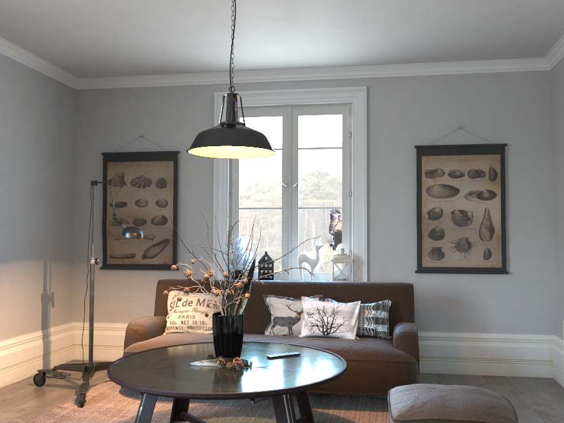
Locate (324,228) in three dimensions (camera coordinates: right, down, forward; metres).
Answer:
(0.40, 0.16, 5.28)

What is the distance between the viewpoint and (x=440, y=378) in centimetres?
476

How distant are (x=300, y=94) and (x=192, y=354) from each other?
2.80m

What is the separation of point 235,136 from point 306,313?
1.80 meters

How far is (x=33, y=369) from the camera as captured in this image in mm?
4942

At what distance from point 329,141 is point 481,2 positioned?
6.33 ft

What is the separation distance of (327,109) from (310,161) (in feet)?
1.66

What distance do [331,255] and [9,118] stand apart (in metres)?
2.97

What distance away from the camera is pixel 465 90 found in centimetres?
506

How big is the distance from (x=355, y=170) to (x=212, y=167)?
1.36m

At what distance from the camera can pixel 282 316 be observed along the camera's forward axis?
4387 mm

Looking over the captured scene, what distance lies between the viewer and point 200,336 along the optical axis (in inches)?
169

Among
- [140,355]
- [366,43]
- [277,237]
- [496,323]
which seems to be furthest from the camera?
[277,237]

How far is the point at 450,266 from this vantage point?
16.3 ft

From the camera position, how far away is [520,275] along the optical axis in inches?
193

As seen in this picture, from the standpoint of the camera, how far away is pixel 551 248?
4.87m

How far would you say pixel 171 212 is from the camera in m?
5.46

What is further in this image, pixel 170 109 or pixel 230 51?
pixel 170 109

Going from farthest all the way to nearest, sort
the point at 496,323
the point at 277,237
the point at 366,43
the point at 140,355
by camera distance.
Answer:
the point at 277,237 > the point at 496,323 > the point at 366,43 > the point at 140,355

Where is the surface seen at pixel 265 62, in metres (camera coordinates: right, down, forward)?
(-0.14, -1.32, 5.07)

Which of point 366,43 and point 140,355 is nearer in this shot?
point 140,355

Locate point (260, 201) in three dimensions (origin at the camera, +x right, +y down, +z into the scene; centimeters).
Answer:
(-20, -10, 539)
